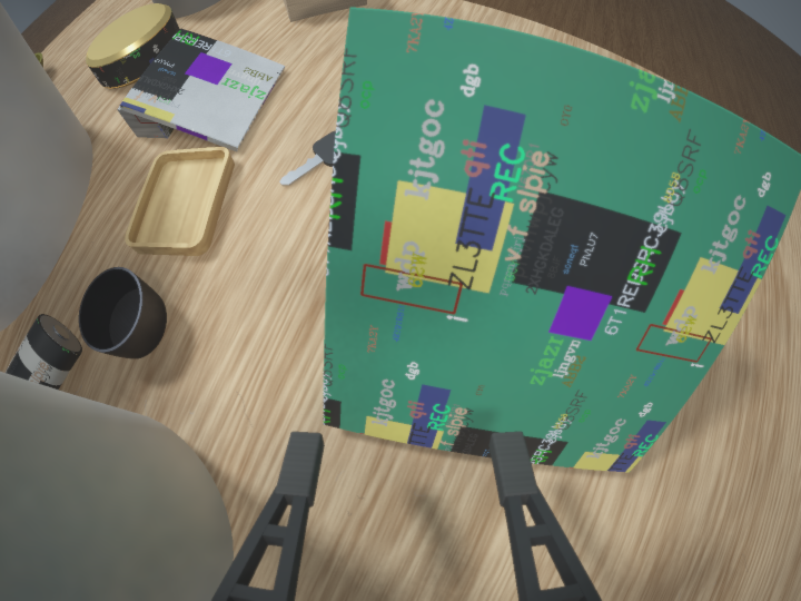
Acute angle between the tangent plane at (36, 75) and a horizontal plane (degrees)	88
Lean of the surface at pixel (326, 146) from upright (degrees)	90
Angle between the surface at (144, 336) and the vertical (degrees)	4
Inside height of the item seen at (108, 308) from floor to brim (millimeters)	24
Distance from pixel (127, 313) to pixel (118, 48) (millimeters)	218
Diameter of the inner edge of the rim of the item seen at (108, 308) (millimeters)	40
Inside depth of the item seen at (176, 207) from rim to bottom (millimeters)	8
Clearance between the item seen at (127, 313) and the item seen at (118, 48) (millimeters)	190
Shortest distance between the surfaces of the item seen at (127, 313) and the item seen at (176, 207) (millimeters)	19
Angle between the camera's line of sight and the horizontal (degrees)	72
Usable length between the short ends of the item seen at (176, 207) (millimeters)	60
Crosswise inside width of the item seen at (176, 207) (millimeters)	49
